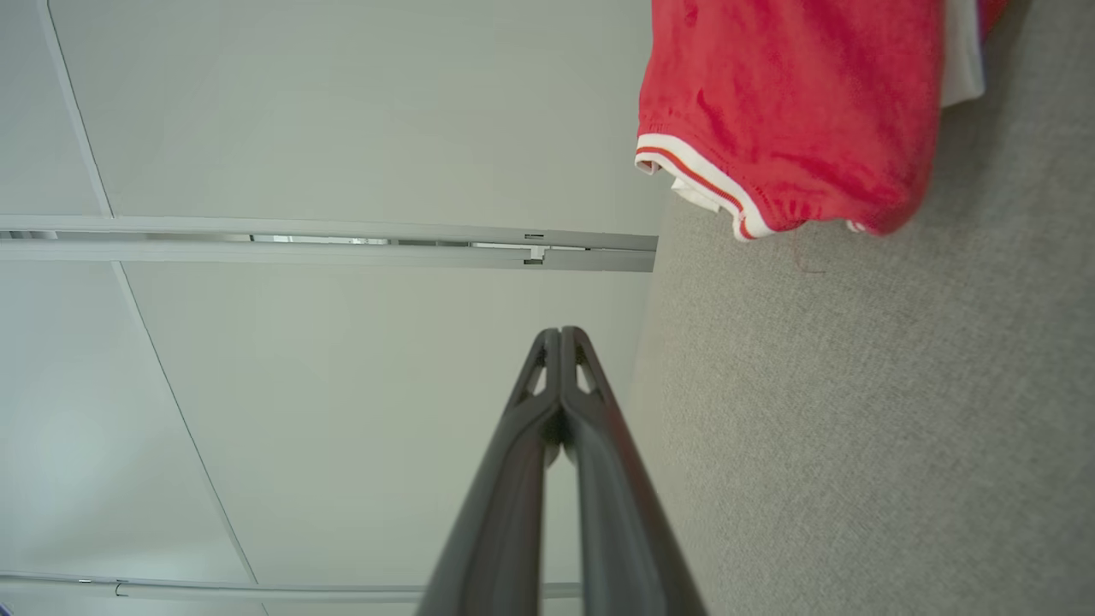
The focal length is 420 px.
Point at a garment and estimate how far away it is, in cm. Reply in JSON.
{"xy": [796, 111], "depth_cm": 12.4}
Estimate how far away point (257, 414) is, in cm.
52.3
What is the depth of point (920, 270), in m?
0.126
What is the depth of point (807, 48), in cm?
11.6
